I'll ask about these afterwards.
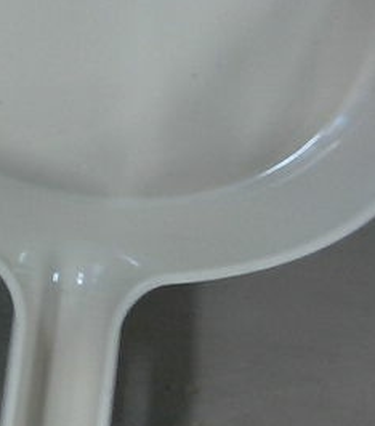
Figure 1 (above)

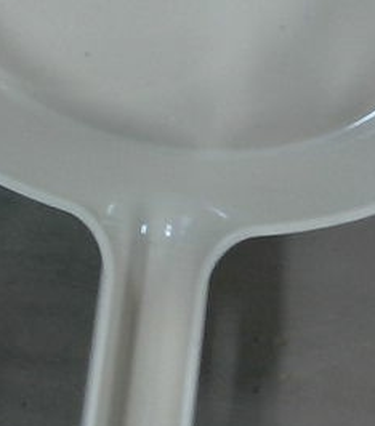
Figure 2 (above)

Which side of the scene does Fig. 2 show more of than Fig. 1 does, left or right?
left
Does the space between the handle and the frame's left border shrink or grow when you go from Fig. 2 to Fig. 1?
shrink
